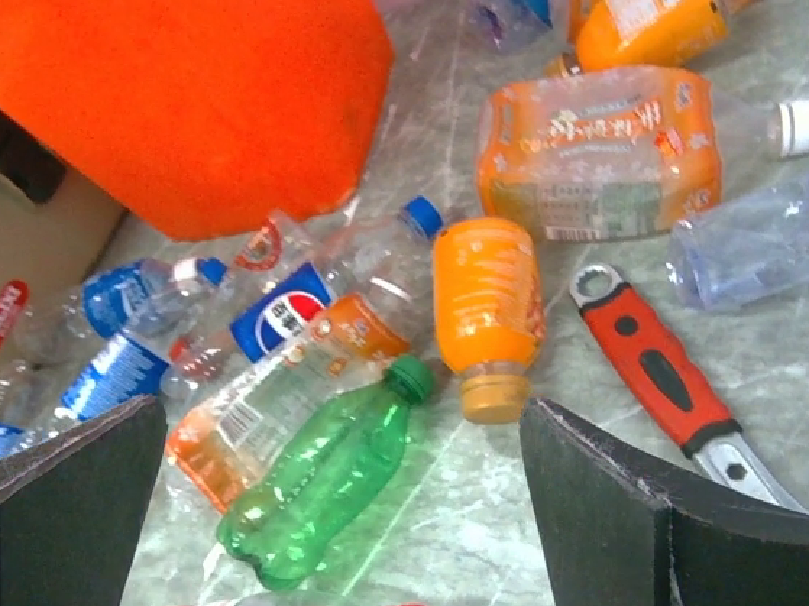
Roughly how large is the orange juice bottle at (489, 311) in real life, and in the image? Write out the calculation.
Actual size ≈ 12.1 cm
Opposite edges: (485, 217), (494, 422)
Apparent size = √((494 - 485)² + (422 - 217)²) = 205 px
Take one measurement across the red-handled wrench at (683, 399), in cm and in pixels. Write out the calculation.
Actual size ≈ 3.3 cm
Opposite edges: (654, 422), (707, 381)
Apparent size = √((707 - 654)² + (422 - 381)²) = 67 px
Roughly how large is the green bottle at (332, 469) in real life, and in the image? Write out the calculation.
Actual size ≈ 15.3 cm
Opposite edges: (250, 563), (424, 366)
Apparent size = √((424 - 250)² + (563 - 366)²) = 263 px
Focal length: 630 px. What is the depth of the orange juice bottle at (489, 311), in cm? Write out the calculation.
Depth = focal length · actual size / apparent size = 630 · 12.1 / 205 = 37.2 cm
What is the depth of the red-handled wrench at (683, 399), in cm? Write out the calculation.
Depth = focal length · actual size / apparent size = 630 · 3.3 / 67 = 31.0 cm
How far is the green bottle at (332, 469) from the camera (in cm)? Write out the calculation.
Depth = focal length · actual size / apparent size = 630 · 15.3 / 263 = 36.7 cm
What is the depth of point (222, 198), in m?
0.558
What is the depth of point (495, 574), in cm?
33.5
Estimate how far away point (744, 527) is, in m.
0.069
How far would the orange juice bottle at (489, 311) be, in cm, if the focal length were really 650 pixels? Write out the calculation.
Depth = focal length · actual size / apparent size = 650 · 12.1 / 205 = 38.4 cm
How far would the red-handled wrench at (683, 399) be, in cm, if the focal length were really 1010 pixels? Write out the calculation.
Depth = focal length · actual size / apparent size = 1010 · 3.3 / 67 = 49.7 cm
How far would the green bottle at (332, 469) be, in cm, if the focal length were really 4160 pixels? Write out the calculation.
Depth = focal length · actual size / apparent size = 4160 · 15.3 / 263 = 242.0 cm
